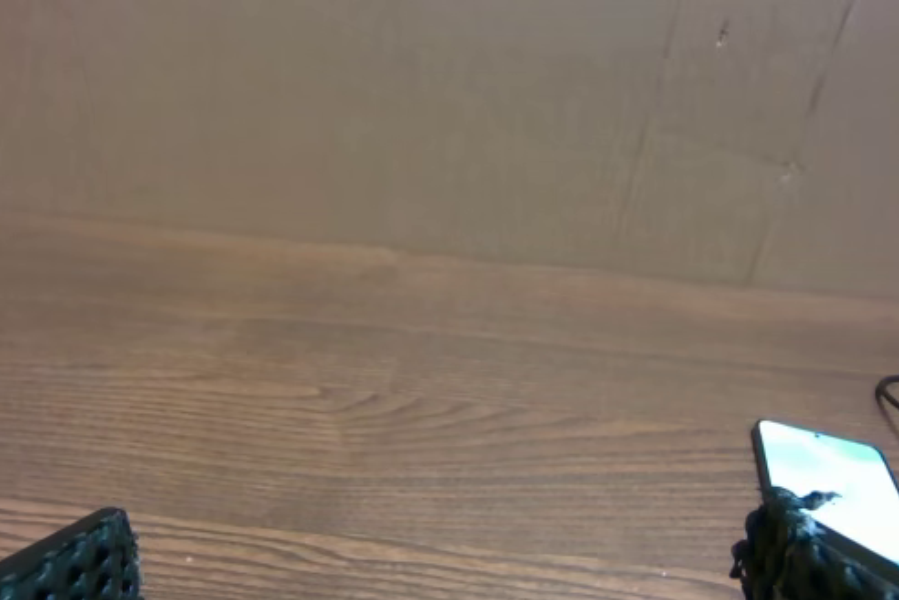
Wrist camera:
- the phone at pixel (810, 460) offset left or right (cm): right 24.1
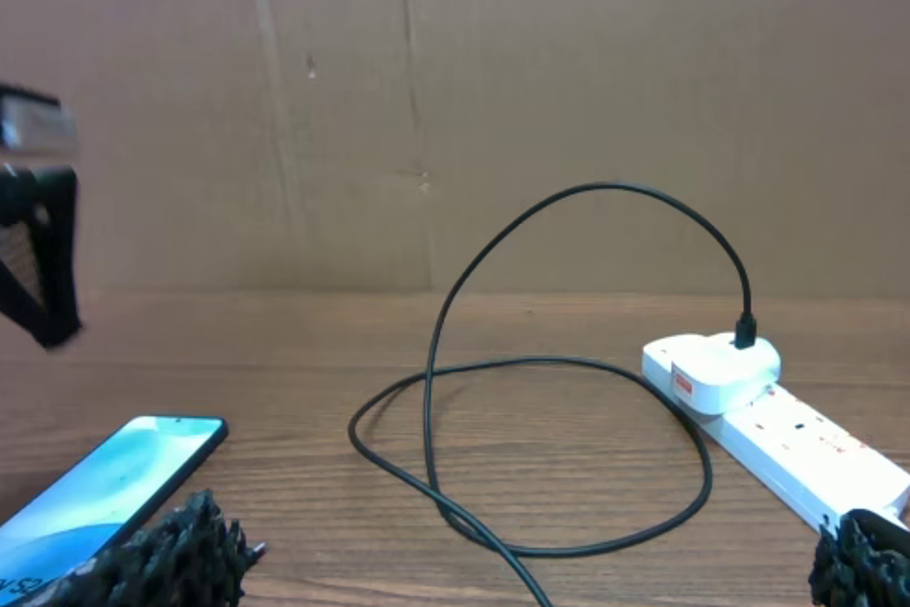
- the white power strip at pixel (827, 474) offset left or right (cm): right 15.7
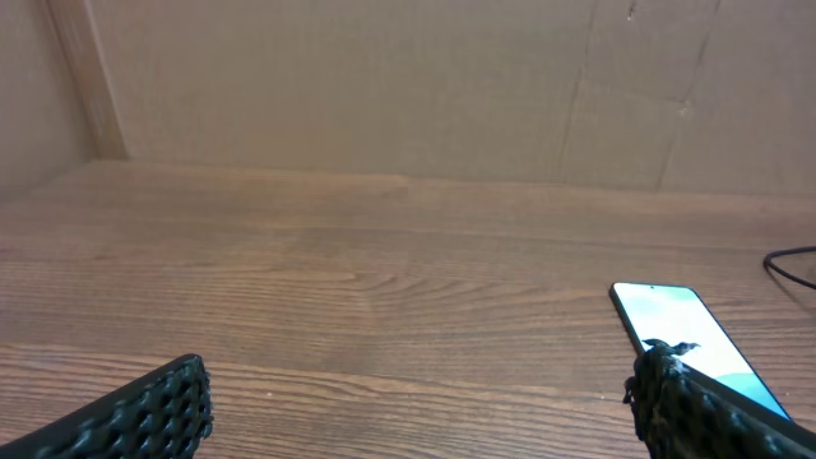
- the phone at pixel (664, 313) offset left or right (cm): right 21.8
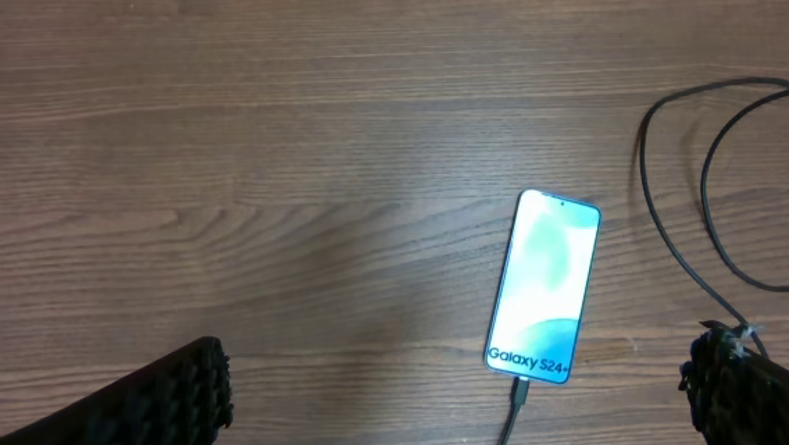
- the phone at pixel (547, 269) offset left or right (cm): right 8.9
